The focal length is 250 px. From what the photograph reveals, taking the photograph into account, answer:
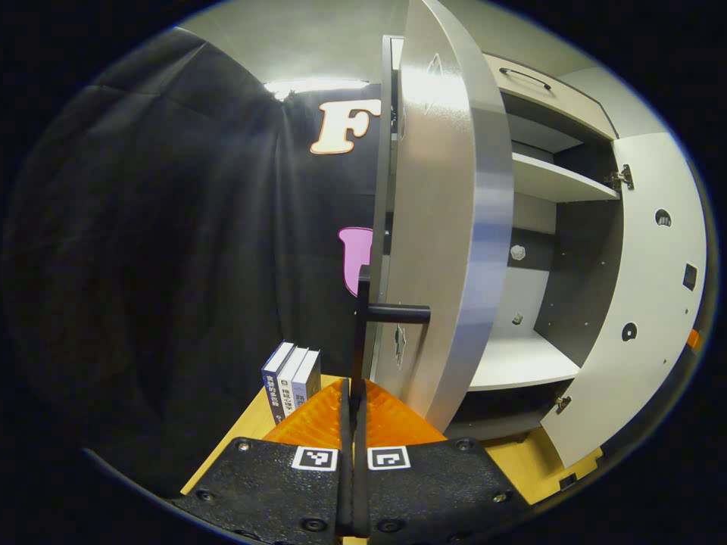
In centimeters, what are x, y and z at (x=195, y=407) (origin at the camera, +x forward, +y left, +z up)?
(58.4, 60.0, -55.6)

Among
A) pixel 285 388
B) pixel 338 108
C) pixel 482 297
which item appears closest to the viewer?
pixel 482 297

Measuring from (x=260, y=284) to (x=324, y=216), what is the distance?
0.355m

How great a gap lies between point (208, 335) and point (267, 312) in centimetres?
24.7

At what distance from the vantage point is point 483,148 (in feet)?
0.230

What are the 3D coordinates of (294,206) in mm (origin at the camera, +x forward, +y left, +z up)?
(778, 233, 259)

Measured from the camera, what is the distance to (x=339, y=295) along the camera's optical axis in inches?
32.17

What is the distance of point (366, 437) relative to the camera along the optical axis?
74mm

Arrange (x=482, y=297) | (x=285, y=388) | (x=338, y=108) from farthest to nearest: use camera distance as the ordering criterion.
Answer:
(x=338, y=108), (x=285, y=388), (x=482, y=297)

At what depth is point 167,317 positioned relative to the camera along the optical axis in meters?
0.546

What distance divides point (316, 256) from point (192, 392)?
2.381 feet

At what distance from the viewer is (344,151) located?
2.402ft

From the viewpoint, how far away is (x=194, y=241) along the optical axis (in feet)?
2.090

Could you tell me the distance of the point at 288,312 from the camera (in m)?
0.847

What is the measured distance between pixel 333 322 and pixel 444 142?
0.800 meters

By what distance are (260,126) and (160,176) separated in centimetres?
47.6

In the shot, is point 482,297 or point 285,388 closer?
point 482,297

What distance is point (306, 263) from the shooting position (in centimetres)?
80.8

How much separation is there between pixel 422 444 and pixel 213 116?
3.428ft

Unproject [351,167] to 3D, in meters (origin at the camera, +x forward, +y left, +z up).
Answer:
(0.739, 0.036, 0.397)

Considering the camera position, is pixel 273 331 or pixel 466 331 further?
pixel 273 331

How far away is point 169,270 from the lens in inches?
21.80

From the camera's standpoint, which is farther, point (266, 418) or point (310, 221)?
point (310, 221)
